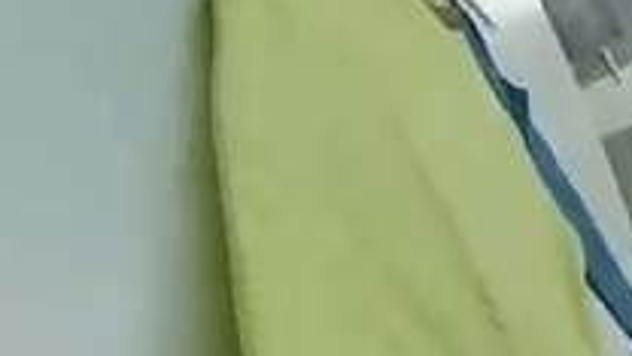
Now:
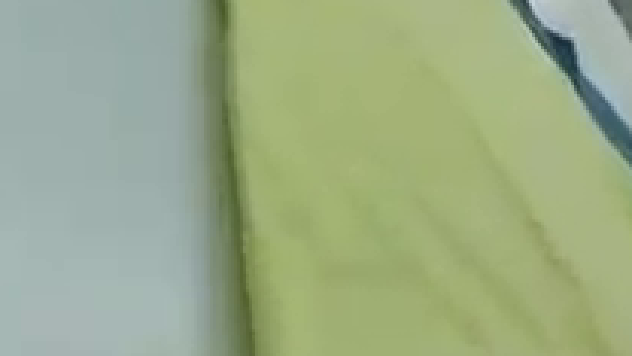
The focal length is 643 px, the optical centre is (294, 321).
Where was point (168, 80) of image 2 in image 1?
[151, 109]
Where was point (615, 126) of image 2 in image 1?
[556, 178]
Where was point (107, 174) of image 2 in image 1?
[89, 201]
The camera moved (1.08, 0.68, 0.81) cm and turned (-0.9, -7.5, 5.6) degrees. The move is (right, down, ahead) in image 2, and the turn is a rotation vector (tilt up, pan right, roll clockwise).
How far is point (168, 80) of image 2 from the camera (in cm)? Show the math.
In image 1: (151, 109)
Lens distortion: too large to triangulate
Depth: about 15.9 cm
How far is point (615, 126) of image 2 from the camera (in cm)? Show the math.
In image 1: (556, 178)
Lens distortion: too large to triangulate
Depth: about 46.6 cm
